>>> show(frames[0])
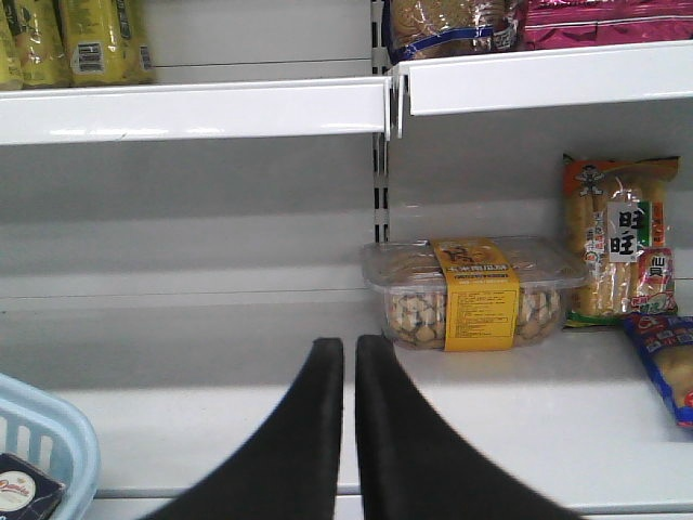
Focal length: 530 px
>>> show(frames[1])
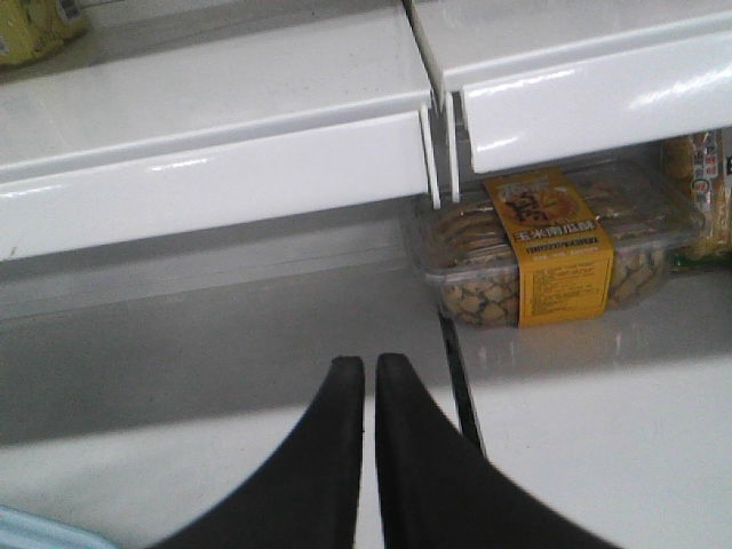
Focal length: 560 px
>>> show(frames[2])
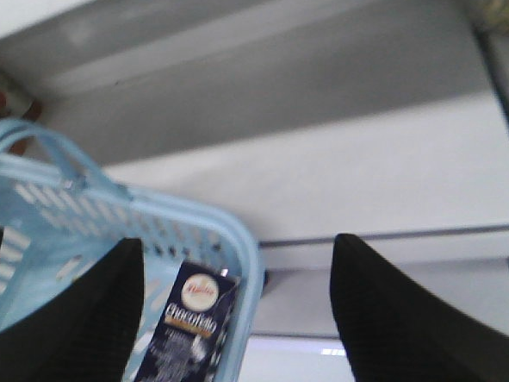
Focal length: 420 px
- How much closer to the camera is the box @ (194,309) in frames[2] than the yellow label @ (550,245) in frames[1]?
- 7 inches
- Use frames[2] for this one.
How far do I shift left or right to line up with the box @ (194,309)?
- left 1 inch
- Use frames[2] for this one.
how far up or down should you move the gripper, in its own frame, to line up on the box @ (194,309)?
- down 4 inches
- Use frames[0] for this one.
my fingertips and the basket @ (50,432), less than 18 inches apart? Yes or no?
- yes
